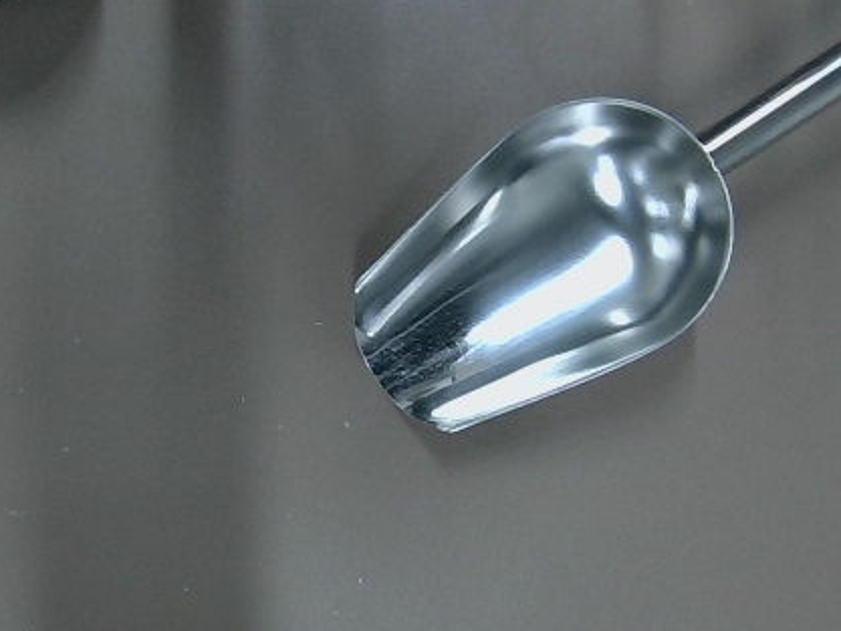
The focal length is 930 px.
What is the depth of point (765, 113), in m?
0.348
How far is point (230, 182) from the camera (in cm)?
38.7
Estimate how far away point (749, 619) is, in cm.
37.6
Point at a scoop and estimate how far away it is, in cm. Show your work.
Position in the image: (553, 263)
Edge pixels: (590, 100), (719, 283)
Apparent span = sqrt((719 - 590)**2 + (283 - 100)**2) = 224 px
Real span ~ 8.4 cm
Distance from the camera = focal length * real span / apparent span = 930 * 8.4 / 224 = 34.9 cm
